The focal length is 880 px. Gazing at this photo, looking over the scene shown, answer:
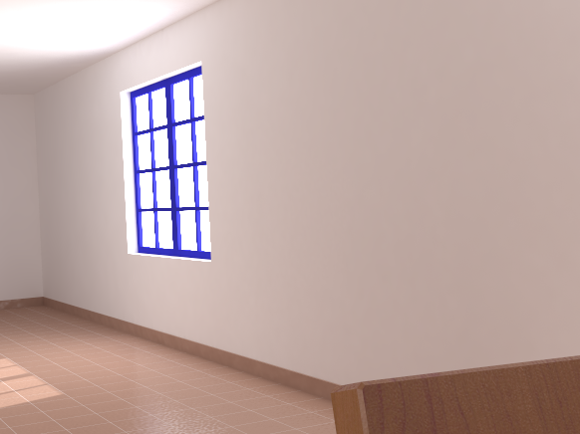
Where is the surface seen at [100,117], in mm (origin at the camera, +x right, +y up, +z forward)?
(-1789, 934, 8217)

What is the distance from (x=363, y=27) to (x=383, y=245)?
112 centimetres

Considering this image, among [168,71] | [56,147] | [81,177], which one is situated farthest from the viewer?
[56,147]

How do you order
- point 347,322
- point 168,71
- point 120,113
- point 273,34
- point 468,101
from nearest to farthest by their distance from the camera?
1. point 468,101
2. point 347,322
3. point 273,34
4. point 168,71
5. point 120,113

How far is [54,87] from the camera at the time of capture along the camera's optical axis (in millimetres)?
9499

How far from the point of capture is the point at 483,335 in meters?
3.91

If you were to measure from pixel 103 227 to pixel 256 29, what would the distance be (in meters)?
3.44

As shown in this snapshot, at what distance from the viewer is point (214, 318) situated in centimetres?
626

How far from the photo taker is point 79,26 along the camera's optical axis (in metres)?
6.50

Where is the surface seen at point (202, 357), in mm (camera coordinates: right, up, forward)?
(-637, -1027, 6450)

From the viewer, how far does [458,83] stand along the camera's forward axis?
3.95 m

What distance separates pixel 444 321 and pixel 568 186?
964 mm

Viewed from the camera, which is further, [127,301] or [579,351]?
[127,301]

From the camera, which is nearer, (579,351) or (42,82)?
(579,351)

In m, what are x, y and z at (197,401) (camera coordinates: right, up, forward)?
(-0.53, -1.06, 5.07)

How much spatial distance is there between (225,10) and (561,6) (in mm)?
2896

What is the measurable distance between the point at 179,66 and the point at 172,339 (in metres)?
2.13

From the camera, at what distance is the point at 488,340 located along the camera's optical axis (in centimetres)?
388

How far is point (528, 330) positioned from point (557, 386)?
3.32 m

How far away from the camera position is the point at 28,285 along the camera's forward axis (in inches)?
403

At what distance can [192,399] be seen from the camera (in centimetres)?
512

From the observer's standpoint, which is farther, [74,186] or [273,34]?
[74,186]

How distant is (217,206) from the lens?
612 centimetres
